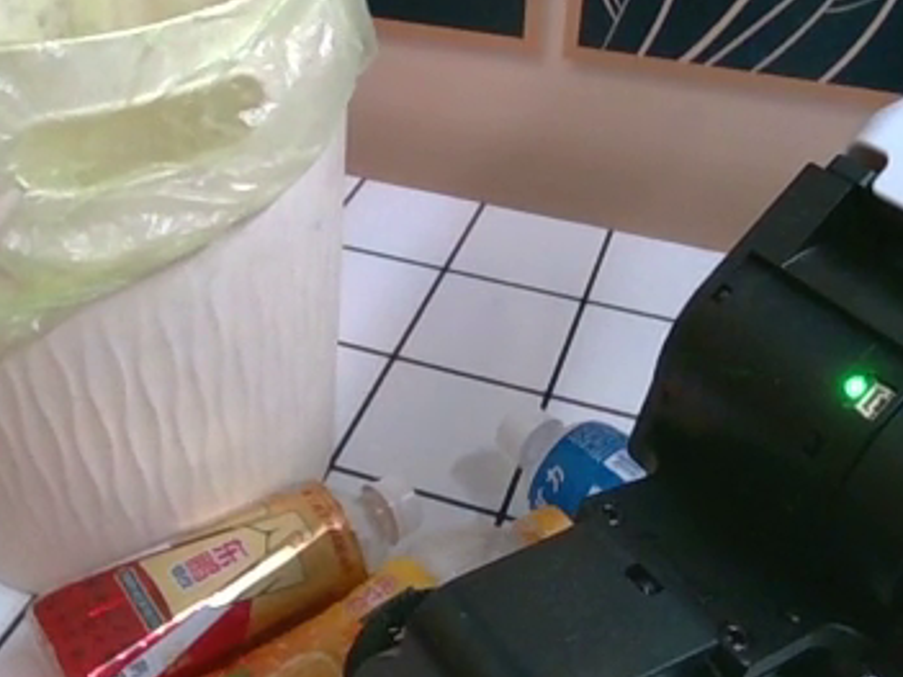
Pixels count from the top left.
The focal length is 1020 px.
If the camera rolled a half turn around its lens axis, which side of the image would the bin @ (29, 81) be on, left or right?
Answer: Right.
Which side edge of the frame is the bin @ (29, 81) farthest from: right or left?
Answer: Right.
